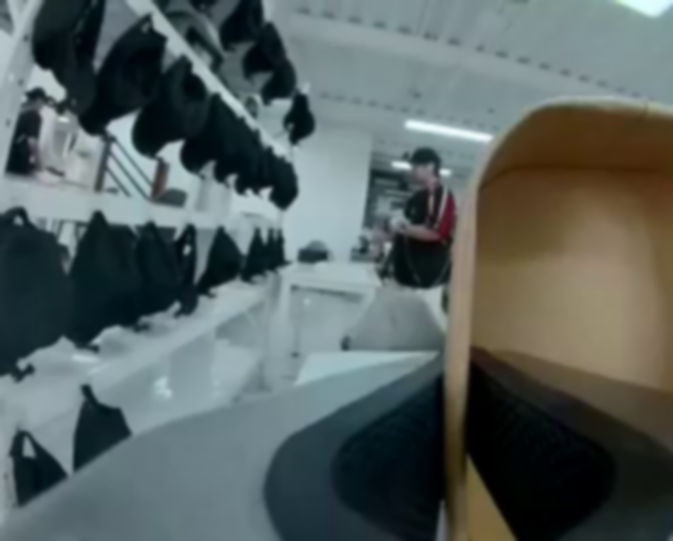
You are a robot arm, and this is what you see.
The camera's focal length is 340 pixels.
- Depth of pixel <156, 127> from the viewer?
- 0.77 m
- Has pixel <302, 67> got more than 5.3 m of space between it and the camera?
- No
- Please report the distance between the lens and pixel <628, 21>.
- 1.46 m
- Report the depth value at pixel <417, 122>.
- 3.77 m
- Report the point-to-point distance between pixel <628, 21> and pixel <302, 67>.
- 3.37 m
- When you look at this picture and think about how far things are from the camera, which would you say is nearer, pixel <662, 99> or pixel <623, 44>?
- Pixel <623, 44>
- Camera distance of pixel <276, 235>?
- 2.13 m
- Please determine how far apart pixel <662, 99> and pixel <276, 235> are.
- 4.00 m
